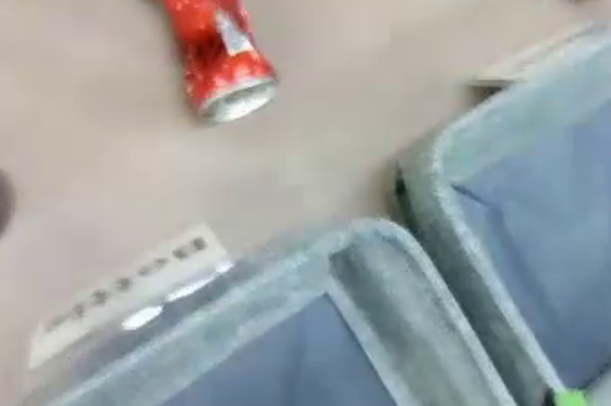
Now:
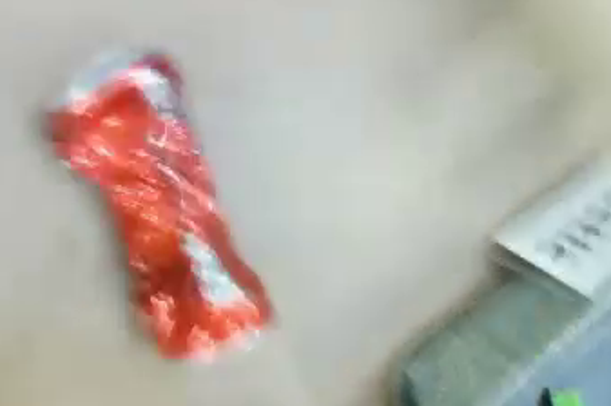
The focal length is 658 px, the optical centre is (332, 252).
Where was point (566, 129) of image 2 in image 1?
[536, 9]
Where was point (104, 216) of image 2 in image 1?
[164, 33]
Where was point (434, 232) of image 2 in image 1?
[421, 70]
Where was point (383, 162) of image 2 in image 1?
[376, 15]
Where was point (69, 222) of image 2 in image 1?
[139, 35]
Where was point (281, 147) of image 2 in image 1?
out of view
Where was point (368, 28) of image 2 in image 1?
out of view
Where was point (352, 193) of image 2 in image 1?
[351, 33]
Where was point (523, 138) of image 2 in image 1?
[496, 11]
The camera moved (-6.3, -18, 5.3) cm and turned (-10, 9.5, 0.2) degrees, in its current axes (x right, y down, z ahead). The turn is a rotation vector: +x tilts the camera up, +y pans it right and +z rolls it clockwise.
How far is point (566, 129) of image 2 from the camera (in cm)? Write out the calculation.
In image 1: (536, 9)
Lens distortion: too large to triangulate
Depth by eye ~ 37.0 cm
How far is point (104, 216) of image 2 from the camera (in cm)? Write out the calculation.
In image 1: (164, 33)
Lens distortion: too large to triangulate
Depth by eye ~ 27.6 cm
